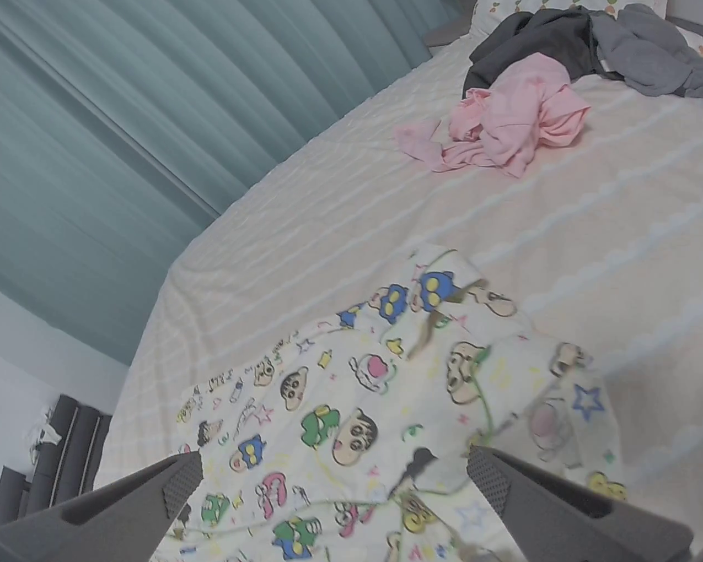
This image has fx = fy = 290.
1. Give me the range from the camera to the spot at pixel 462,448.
19.3 centimetres
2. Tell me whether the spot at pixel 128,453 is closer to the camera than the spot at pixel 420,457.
no
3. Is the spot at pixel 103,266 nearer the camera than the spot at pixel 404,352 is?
no
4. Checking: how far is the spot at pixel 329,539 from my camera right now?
19.3 centimetres
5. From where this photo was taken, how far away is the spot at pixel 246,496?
26.2 centimetres
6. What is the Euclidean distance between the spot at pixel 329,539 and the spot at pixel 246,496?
12.7 centimetres
